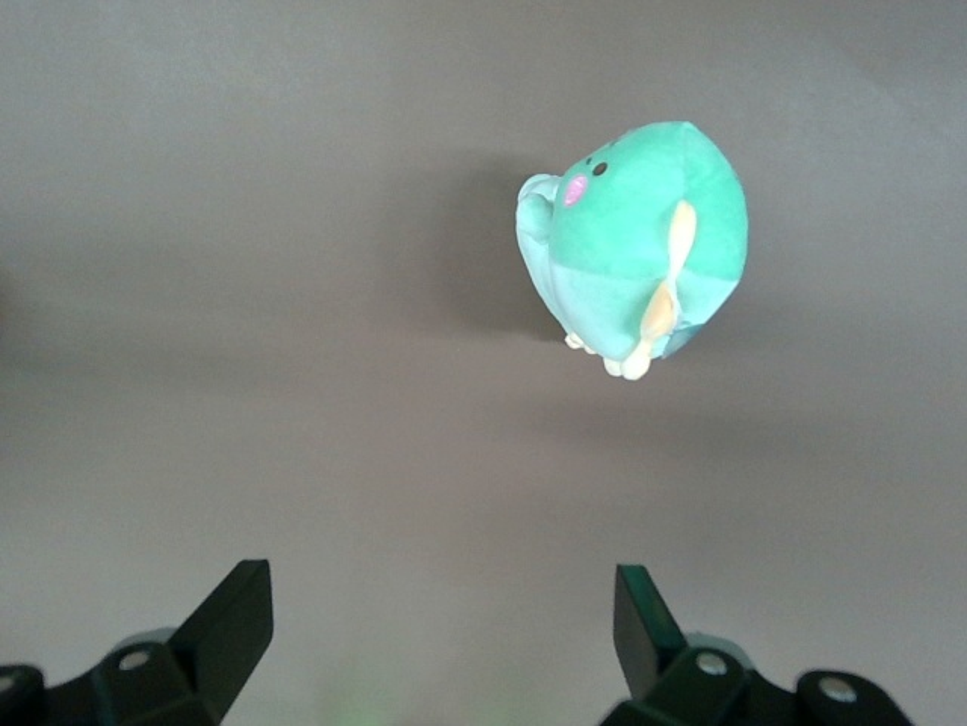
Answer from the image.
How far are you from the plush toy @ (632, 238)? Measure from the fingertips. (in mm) Distance is 185 millimetres.
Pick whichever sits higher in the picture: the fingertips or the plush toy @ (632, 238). In the picture, the plush toy @ (632, 238) appears higher than the fingertips.
